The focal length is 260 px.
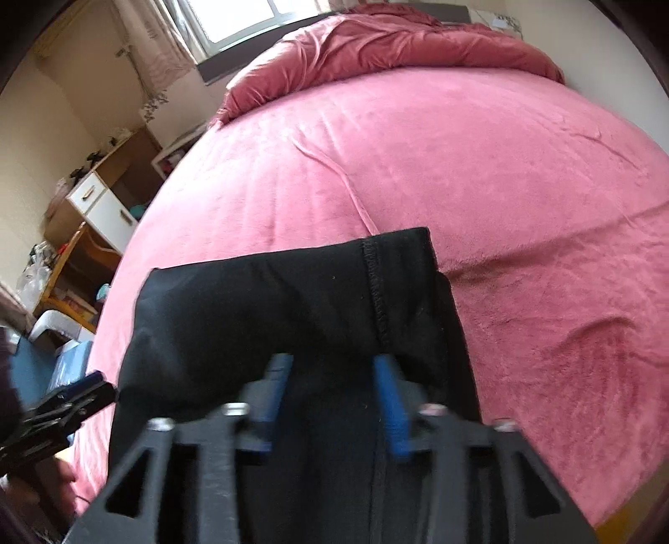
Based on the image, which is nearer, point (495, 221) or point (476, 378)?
point (476, 378)

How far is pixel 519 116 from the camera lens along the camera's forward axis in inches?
11.68

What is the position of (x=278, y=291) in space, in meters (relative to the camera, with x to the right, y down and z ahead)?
(-0.034, -0.001, 0.164)

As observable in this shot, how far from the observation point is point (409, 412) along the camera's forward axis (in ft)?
0.242

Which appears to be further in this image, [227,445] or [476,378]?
[476,378]

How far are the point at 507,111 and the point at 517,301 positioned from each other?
439 mm

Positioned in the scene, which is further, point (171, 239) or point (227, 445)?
point (171, 239)

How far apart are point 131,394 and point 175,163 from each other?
1831 millimetres

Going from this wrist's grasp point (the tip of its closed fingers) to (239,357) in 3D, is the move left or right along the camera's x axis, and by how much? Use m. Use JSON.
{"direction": "left", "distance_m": 0.064}

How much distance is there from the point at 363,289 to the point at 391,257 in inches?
0.93

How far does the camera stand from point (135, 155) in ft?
4.612

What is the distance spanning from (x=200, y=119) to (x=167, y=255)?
1.685 metres

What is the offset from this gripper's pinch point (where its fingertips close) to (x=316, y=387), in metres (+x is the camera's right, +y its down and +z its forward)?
(-0.010, 0.023, 0.025)

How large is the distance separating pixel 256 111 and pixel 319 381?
0.959 m

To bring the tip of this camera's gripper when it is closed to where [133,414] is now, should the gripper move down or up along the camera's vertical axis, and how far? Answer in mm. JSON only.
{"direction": "down", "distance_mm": 64}

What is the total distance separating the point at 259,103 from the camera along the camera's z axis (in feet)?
2.575

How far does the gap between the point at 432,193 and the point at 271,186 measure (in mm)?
220

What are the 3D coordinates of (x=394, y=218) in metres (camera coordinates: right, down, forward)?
(0.061, -0.070, 0.232)

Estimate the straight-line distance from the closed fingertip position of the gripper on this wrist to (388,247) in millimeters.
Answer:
70

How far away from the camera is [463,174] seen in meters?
0.242

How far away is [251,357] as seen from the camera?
16.4 centimetres

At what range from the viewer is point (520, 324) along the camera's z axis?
15.0cm

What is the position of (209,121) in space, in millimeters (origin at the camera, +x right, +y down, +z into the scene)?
(-790, -1110, 1275)

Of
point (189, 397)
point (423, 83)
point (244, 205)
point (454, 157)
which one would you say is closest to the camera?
point (189, 397)

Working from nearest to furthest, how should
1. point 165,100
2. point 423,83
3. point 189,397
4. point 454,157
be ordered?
point 189,397, point 454,157, point 423,83, point 165,100

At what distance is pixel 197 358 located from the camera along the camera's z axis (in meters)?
0.171

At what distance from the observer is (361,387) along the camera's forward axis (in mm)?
148
